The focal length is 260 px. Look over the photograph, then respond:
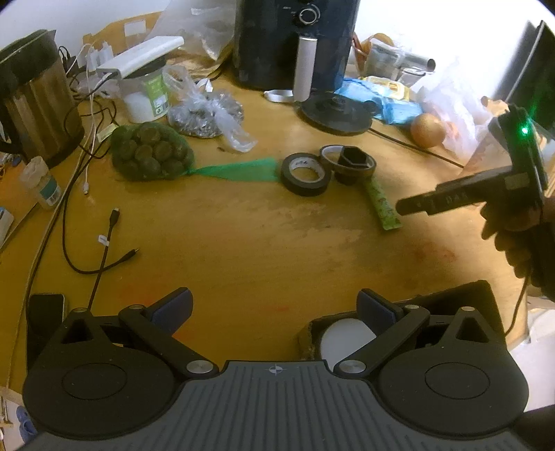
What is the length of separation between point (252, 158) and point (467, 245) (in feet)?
1.092

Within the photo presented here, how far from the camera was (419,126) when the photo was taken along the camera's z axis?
36.3 centimetres

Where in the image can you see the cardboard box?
(486, 295)

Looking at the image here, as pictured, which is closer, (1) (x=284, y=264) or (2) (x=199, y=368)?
(2) (x=199, y=368)

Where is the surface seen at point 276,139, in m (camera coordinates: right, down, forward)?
(-0.004, -0.146, 0.361)

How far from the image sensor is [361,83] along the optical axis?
43.1 cm

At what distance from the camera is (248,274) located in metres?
0.256

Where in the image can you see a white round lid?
[345,342]

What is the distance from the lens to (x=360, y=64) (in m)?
0.452

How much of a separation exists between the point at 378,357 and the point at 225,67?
59.5 cm

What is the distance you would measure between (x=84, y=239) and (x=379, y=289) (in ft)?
1.082

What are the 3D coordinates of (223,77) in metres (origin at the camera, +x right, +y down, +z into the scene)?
(-0.113, -0.331, 0.441)

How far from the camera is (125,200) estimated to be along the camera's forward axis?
0.257 meters

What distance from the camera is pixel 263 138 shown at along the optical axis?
0.361 meters

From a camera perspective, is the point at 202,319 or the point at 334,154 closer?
the point at 202,319

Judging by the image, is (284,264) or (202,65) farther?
(202,65)

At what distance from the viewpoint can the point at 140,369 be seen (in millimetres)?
55

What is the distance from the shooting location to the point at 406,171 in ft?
1.165

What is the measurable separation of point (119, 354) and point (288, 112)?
1.396 ft
